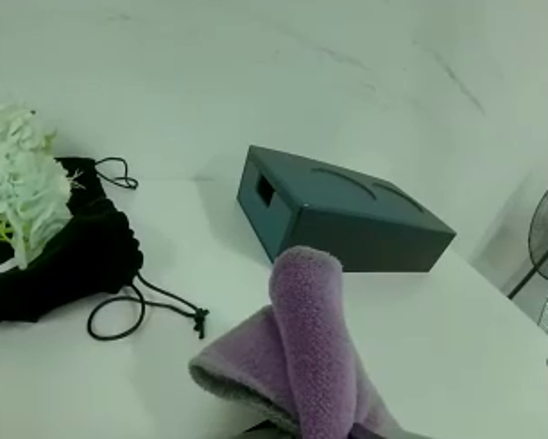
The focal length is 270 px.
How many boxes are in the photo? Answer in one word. One
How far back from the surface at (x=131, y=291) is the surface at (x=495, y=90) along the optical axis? about 42.1 cm
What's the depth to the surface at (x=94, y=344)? about 13.2 cm
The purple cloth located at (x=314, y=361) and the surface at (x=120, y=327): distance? about 12.5 cm
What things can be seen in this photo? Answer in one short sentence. A purple and grey cloth, a dark box, a black drawstring bag, pale flowers and part of a fan are in view around a white table.
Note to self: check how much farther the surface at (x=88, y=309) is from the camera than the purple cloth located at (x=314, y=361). about 6.6 cm
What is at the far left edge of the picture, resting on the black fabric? Pale, whitish flowers
